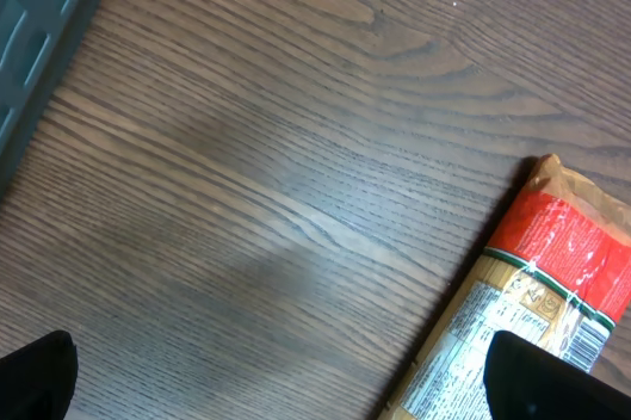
1. If the gripper shifted slightly right, as seen from its camera, would its distance to the barcode seen at [581, 352] become smaller or larger? Format: JSON
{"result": "smaller"}
2. In a selfie-style mirrored version of this photo, is the barcode seen at [581, 352] on the left side? Format: JSON
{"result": "yes"}
